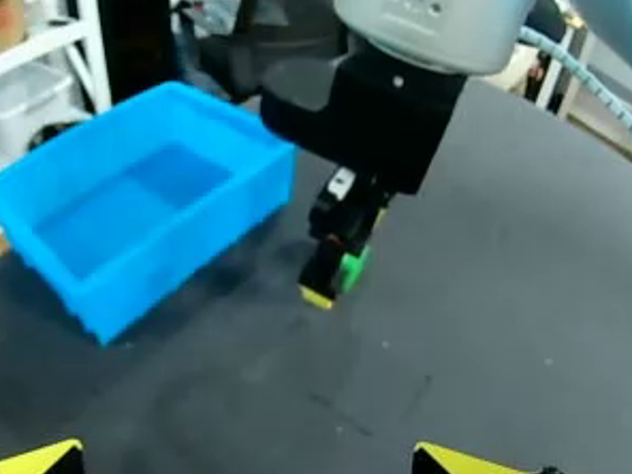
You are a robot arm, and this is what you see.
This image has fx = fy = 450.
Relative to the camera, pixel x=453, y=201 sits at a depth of 47 cm.
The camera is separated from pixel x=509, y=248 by 43 cm.
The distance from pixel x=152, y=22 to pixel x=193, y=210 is 158 cm.
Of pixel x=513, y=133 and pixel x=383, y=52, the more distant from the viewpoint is pixel x=513, y=133.
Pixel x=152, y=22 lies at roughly 153 cm from the camera.
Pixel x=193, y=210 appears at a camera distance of 30 cm.
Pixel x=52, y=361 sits 27 cm from the camera.
